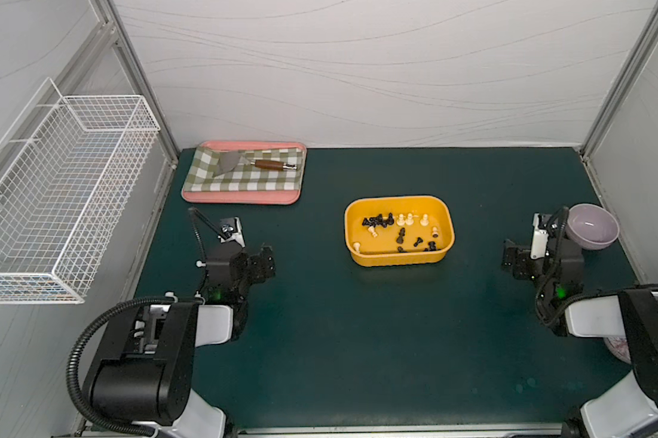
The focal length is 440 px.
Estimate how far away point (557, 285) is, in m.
0.753
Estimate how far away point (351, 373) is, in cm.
84.7
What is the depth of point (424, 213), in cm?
106.4
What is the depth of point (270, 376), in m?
0.822
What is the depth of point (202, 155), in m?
1.189
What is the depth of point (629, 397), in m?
0.561
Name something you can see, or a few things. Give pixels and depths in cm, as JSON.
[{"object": "pink tray", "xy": [275, 197], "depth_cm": 112.8}, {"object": "purple bowl", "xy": [588, 226], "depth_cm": 104.9}, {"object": "wooden handled spatula", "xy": [228, 161], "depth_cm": 120.4}, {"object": "green checkered cloth", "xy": [202, 175], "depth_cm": 117.0}]
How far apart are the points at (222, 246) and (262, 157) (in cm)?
48.1
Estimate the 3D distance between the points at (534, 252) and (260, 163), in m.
0.721
